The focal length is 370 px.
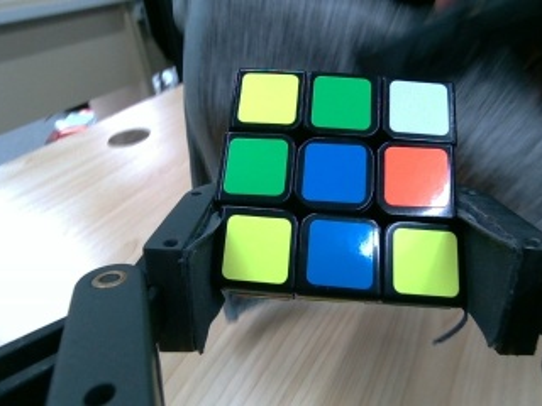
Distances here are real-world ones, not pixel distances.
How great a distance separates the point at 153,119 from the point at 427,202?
470 millimetres

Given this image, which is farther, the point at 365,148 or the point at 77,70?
the point at 77,70

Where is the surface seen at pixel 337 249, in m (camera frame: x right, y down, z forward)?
(0.015, 0.011, 0.082)

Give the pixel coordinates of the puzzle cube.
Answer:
[341,183]

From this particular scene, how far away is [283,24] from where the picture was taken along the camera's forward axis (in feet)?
0.439

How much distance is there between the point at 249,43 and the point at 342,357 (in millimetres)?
157

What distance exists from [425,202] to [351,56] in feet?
0.240

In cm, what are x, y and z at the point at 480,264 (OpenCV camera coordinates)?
(4.4, 1.3, 7.5)

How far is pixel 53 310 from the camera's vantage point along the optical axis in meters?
0.241

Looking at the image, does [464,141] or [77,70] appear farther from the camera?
[77,70]

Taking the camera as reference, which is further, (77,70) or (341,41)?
(77,70)

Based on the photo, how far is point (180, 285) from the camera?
0.073m

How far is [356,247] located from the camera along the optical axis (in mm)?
82

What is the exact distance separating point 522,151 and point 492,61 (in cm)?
3.3

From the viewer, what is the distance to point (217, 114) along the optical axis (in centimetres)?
14.7

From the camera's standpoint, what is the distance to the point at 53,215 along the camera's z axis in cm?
33.1

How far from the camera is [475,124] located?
0.421ft

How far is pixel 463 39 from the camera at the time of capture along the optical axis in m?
0.124
